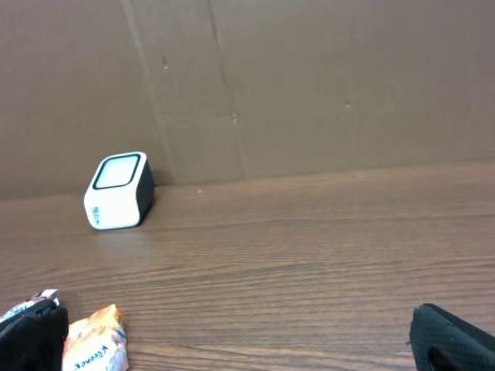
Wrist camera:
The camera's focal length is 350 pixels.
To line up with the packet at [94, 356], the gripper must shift left.
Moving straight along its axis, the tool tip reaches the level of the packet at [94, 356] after 13.8 centimeters.
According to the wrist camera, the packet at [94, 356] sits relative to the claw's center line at 17.9 centimeters down.
